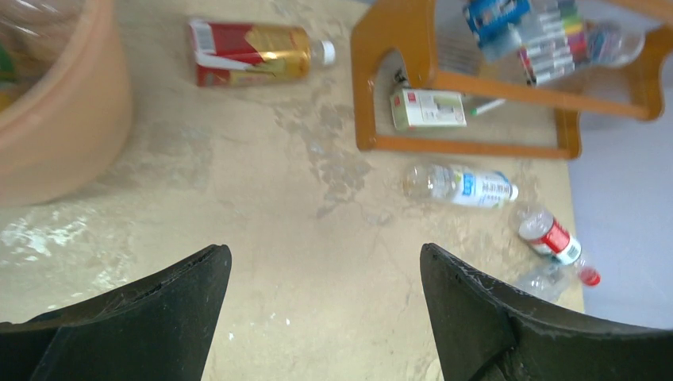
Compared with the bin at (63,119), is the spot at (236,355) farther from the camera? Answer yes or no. yes
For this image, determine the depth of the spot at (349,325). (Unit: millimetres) About 478 millimetres.
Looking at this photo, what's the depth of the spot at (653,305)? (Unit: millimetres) The spot at (653,305) sits about 621 millimetres away.
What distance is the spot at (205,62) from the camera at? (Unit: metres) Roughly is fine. It's roughly 0.37 metres from the lens.
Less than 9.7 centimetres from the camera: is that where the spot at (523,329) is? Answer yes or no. yes
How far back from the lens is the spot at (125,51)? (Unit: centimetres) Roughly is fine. 39 centimetres from the camera.
